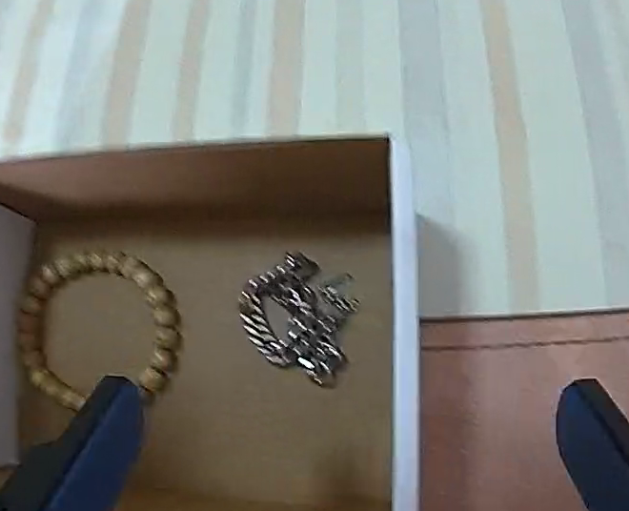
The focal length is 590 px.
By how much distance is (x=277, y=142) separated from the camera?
6.76 inches

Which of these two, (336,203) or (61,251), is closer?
(336,203)

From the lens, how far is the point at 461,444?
0.685ft

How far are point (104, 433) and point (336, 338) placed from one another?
13.7cm

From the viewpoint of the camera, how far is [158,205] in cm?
22.5

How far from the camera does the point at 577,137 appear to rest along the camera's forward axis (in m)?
0.227

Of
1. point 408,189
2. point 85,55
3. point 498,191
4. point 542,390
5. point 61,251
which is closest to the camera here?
point 408,189

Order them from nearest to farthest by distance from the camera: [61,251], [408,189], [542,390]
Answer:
[408,189], [542,390], [61,251]

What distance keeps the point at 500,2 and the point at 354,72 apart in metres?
0.079

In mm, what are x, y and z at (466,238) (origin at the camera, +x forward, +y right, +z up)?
(226, 60, 6)

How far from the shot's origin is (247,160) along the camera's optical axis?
18.3 centimetres

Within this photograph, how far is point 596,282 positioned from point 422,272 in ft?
0.230

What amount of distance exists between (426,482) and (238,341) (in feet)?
0.298

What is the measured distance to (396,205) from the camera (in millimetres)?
158

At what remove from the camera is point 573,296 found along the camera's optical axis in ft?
0.700

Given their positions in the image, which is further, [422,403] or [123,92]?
[123,92]

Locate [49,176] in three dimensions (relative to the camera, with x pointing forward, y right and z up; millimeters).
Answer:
(199, -98, 28)

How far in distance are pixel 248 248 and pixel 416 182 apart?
0.240 ft

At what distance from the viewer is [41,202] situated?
0.225 metres

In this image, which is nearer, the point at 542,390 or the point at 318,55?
the point at 542,390

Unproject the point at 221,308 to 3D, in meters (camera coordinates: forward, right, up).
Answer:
(0.234, -0.037, -0.021)

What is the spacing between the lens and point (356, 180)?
196mm

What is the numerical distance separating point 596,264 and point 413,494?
0.127m
